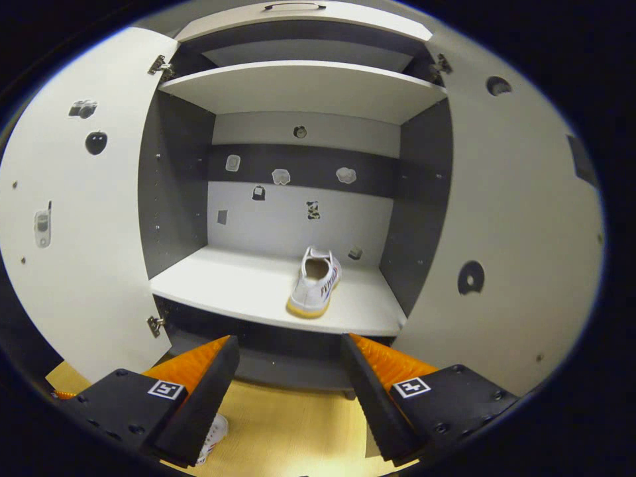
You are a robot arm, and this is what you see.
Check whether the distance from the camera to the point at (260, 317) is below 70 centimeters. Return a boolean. True
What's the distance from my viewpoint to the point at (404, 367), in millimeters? 87 millimeters.
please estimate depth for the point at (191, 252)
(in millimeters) 461 millimeters.
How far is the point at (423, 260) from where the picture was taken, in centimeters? 31.5 centimeters.
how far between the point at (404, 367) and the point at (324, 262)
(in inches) 11.0 inches.
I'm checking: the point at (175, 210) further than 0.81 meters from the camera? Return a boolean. False
